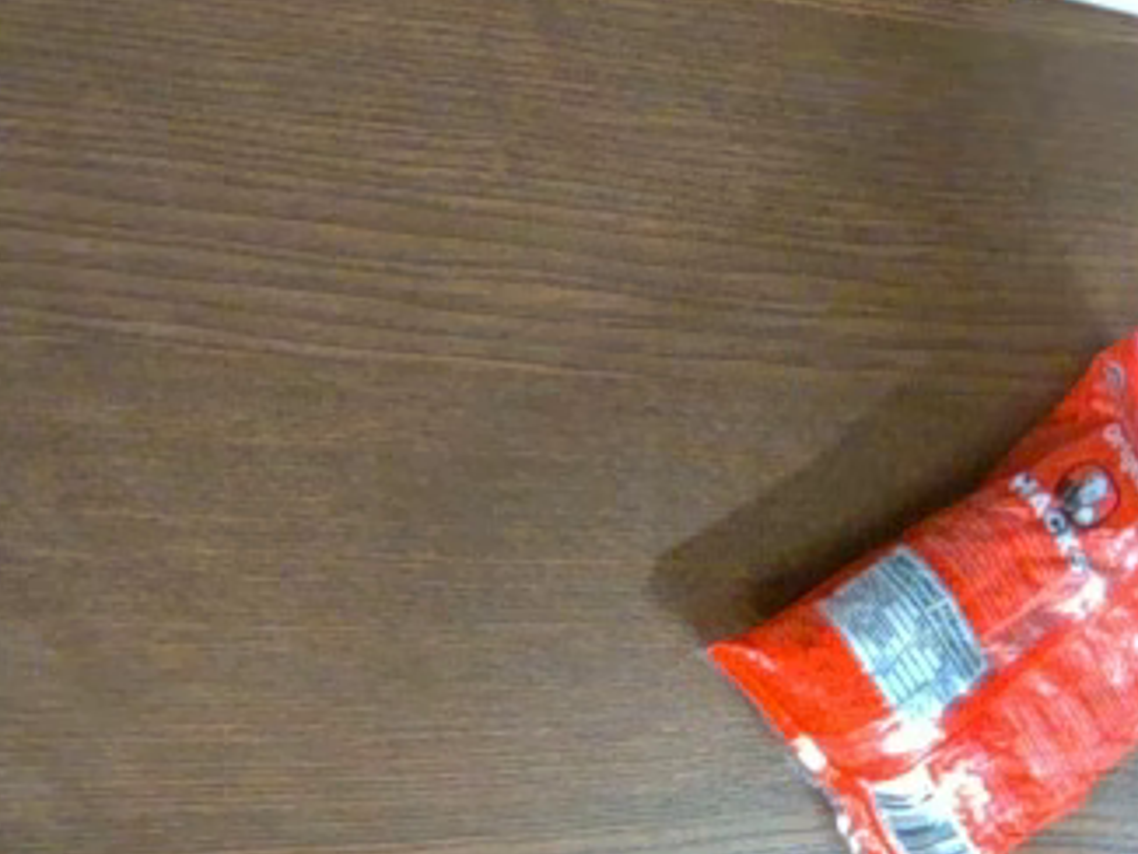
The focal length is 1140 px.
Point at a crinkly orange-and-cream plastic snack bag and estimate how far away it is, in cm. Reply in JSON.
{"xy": [961, 680], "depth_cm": 31.2}
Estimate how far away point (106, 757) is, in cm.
31.1
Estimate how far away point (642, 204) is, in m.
0.319
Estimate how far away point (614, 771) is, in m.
0.338
